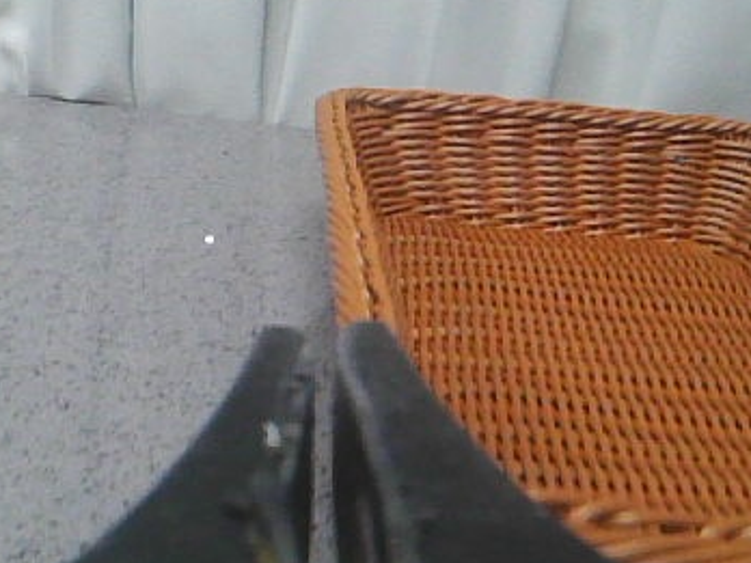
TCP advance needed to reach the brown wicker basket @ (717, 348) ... 264 mm
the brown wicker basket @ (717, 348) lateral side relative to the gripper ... Right
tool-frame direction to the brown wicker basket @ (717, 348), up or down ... Down
